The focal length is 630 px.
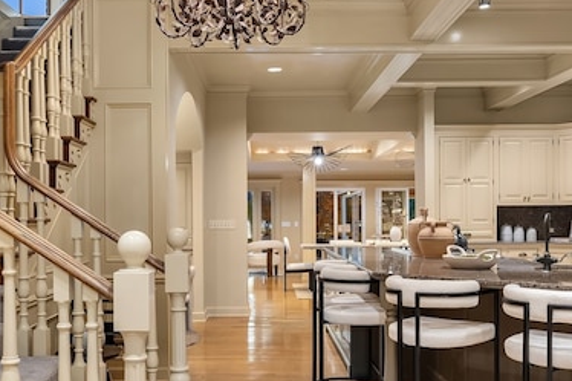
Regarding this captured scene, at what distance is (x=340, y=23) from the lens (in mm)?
4840

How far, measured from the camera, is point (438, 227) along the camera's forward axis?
4713 millimetres

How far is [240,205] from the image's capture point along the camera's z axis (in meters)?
7.96

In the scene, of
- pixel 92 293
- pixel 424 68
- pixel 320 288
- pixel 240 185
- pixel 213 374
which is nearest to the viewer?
pixel 92 293

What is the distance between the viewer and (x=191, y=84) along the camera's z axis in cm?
644

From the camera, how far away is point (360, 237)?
16.4m

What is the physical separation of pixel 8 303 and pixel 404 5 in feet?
12.0

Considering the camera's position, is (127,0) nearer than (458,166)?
Yes

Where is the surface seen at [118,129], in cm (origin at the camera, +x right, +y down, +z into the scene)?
(-128, -47, 489)

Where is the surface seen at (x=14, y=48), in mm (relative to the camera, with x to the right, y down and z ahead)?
(-2573, -1351, 6069)

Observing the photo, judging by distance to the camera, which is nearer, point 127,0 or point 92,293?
point 92,293

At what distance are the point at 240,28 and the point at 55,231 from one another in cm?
173

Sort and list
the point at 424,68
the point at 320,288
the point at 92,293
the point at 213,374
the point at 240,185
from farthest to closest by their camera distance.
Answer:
the point at 240,185 → the point at 424,68 → the point at 213,374 → the point at 320,288 → the point at 92,293

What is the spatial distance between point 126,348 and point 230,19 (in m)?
1.96

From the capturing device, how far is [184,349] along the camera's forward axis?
3.42 m

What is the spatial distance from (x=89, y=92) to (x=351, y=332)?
270cm

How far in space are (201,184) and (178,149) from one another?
2.49 ft

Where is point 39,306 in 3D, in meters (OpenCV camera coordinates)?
(-1.30, 0.61, 3.38)

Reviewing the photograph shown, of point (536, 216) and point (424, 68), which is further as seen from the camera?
point (536, 216)

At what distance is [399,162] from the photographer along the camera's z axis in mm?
13943

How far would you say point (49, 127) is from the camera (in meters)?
4.02

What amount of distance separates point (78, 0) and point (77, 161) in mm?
1136

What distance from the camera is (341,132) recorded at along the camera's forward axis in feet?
27.5
